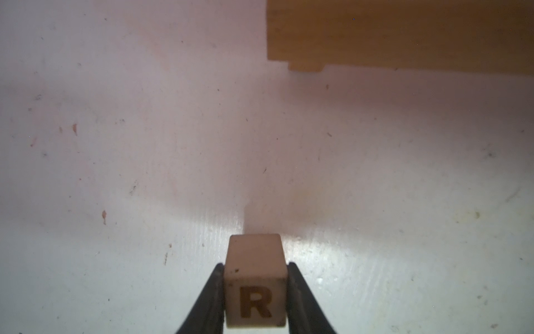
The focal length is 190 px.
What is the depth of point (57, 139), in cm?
13.6
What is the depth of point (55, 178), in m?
0.14
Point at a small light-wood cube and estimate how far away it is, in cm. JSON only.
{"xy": [254, 276], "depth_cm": 7.9}
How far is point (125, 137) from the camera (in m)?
0.13
